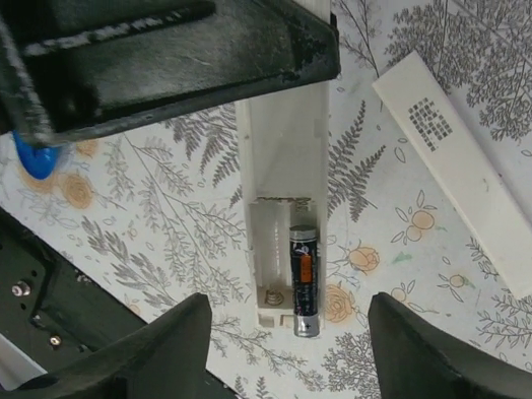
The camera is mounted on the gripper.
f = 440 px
**If you moved straight from the lens to each object at the same pace, which trip, to the battery located at column 304, row 233 or the white strip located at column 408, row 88, would be quicker?**
The battery.

**Suppose someone rolled the battery located at column 304, row 233 directly at the white strip. Would it head toward the right or left of the photo?**
Right.

**Poking the white strip so it drifts away from the battery located at column 304, row 233: left or right side, as the camera sees it?**
Left.

**Switching sharp focus from the white strip to the battery located at column 304, row 233, should the focus distance move farther or nearer?**
Nearer.

